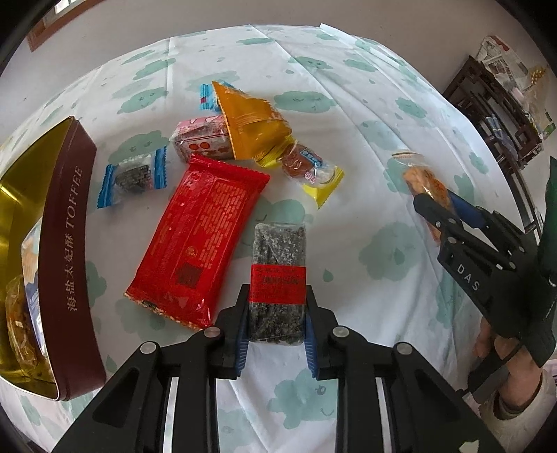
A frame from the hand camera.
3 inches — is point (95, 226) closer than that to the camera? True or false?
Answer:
false
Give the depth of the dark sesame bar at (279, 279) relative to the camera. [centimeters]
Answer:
roughly 9.5 centimeters
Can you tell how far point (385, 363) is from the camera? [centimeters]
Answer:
roughly 5.9 centimeters
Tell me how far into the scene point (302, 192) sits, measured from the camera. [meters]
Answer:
roughly 0.157 meters
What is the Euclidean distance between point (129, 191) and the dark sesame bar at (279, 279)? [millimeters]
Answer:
roughly 134 millimeters
